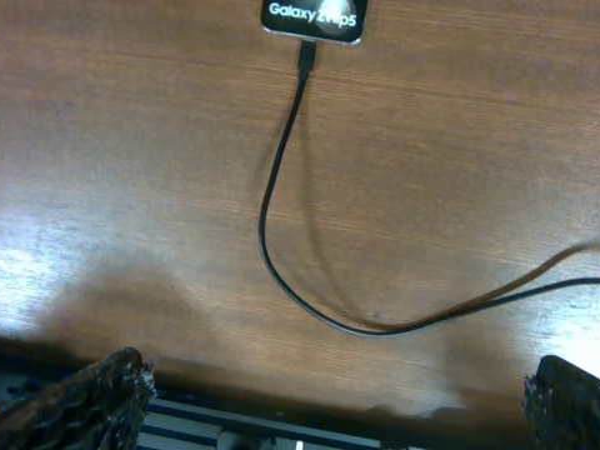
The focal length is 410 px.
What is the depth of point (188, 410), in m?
0.320
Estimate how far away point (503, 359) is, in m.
0.302
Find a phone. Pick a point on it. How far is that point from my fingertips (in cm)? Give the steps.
Where the fingertips would meet: at (341, 373), depth ≈ 9.5 cm
Phone: at (311, 19), depth ≈ 27.2 cm
Ahead = object depth − fingertip depth = 27.2 − 9.5 = 17.7 cm
Right of the fingertips ≈ -2.1 cm
Down from the fingertips ≈ -17.3 cm
Total distance = √(ahead² + right² + down²) = √(17.7² + (-2.1)² + (-17.3)²) = 24.8 cm
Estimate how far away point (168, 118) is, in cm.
30.1
